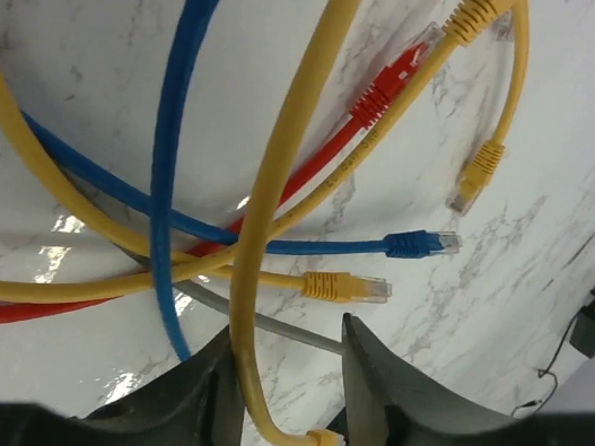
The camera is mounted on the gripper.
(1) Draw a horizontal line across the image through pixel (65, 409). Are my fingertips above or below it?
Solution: Above.
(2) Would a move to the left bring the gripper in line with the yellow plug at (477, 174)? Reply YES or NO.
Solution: NO.
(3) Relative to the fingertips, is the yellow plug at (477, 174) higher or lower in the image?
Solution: Higher.
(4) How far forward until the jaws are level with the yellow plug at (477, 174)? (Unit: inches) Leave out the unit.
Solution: 4.5
